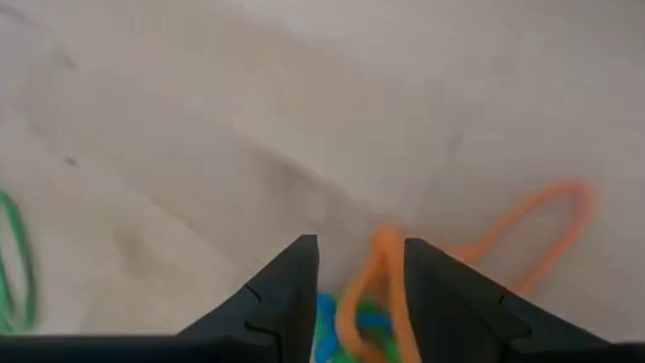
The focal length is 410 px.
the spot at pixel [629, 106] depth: 5 in.
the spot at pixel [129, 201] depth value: 7 in.
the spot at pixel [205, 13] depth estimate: 7 in.
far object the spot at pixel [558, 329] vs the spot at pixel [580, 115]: The spot at pixel [580, 115].
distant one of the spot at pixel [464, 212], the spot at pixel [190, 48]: The spot at pixel [190, 48].
